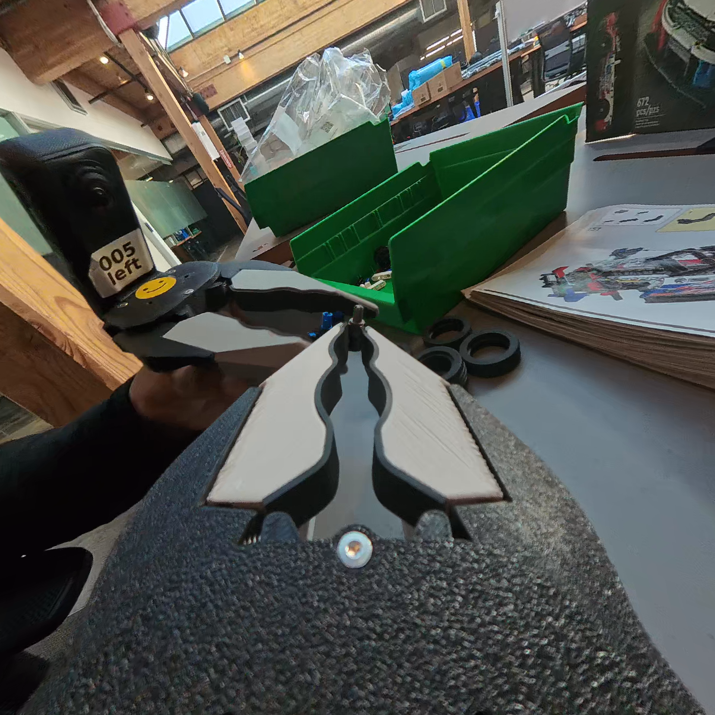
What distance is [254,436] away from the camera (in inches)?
3.06

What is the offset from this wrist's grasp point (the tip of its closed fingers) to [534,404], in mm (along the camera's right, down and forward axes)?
(114, 44, 40)

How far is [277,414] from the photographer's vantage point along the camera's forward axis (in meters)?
0.084

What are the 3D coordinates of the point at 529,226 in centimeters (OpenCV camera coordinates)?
(19.1, -14.5, 33.3)

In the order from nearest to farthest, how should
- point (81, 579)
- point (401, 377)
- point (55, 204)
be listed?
1. point (401, 377)
2. point (55, 204)
3. point (81, 579)

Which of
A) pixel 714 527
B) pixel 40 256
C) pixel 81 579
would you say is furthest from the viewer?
pixel 40 256

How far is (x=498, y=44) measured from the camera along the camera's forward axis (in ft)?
8.626

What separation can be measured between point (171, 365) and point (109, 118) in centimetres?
713.9

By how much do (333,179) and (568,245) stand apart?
419mm

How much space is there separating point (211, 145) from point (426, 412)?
18.601ft

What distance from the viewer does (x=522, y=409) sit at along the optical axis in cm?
19.3

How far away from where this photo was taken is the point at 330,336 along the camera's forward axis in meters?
0.122

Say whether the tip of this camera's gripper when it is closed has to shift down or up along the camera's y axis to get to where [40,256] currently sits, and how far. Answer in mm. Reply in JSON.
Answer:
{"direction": "up", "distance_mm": 201}

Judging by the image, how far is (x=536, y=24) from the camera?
2.144 meters

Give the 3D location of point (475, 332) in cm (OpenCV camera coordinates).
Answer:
(9.6, -2.1, 24.5)

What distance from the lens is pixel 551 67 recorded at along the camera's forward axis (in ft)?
12.563

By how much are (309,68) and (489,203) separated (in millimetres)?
482

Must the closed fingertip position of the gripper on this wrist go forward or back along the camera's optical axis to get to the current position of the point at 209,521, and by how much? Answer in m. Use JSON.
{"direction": "back", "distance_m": 0.093}

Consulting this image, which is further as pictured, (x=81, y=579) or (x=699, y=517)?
(x=81, y=579)

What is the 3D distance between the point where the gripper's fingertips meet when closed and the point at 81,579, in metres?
0.343

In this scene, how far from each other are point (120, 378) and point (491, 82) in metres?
3.372

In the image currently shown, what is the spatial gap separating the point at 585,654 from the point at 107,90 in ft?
24.450

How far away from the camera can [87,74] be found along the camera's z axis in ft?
14.787

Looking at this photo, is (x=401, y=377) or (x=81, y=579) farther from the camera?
(x=81, y=579)

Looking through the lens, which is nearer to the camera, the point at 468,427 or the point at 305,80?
the point at 468,427

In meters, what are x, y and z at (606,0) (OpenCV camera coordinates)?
(0.333, -0.478, 0.402)

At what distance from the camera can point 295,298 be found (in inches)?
7.04
